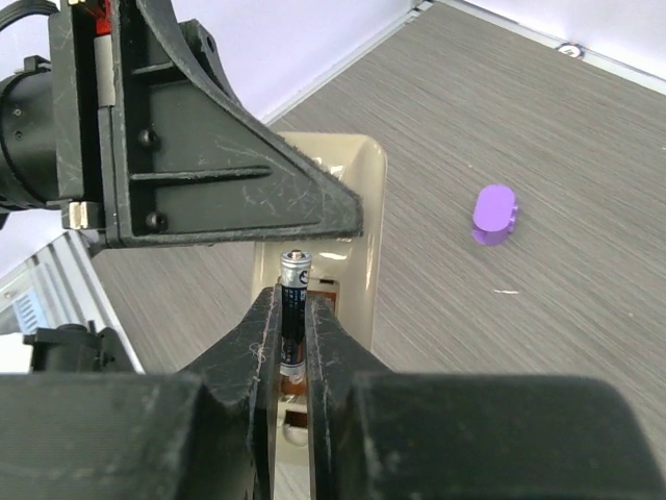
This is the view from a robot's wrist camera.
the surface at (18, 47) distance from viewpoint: 49 centimetres.
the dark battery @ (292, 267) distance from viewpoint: 14 centimetres.
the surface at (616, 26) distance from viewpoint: 61 centimetres.
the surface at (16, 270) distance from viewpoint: 66 centimetres.
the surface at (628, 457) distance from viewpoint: 3 centimetres.
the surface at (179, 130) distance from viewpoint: 16 centimetres.
